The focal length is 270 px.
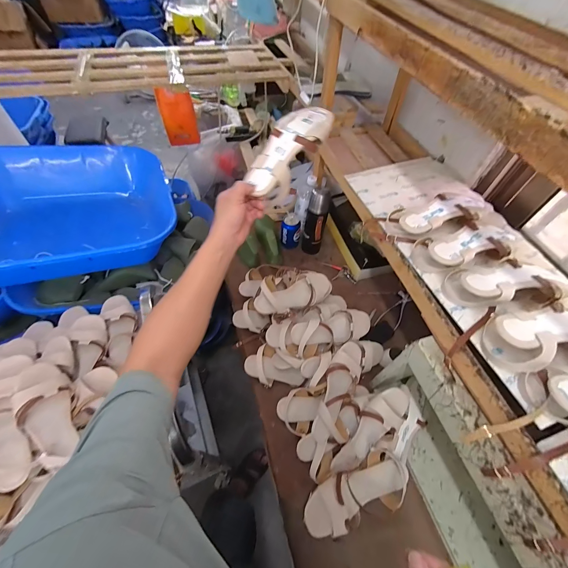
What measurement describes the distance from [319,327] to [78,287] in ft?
2.46

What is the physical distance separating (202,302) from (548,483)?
528mm

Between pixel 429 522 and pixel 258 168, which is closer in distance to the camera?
pixel 258 168

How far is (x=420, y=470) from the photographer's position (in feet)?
2.03

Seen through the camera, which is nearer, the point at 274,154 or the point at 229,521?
the point at 274,154

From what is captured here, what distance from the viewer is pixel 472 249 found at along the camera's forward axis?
50.3cm

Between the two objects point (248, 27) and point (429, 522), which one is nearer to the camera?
point (429, 522)

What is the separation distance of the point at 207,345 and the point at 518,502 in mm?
1096

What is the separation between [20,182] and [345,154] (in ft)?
3.53

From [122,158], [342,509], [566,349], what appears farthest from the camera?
[122,158]

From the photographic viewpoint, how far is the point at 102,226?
3.282ft

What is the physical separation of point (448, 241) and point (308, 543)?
2.148ft

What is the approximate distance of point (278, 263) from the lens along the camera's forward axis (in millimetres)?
915

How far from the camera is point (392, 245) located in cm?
56.4

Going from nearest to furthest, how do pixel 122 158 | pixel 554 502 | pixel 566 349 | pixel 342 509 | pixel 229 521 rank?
pixel 554 502 < pixel 566 349 < pixel 342 509 < pixel 229 521 < pixel 122 158

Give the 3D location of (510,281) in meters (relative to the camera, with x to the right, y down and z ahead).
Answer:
(0.381, -0.004, 0.459)

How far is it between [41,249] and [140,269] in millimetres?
329

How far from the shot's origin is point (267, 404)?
0.69m

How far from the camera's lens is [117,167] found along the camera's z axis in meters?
1.00

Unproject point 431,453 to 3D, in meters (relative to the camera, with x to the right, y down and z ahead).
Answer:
(0.344, 0.396, 0.639)

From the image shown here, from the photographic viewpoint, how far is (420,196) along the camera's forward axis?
2.135 feet

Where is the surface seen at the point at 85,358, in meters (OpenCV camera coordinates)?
(-0.482, 0.182, 0.662)

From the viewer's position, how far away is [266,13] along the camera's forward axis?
0.54m
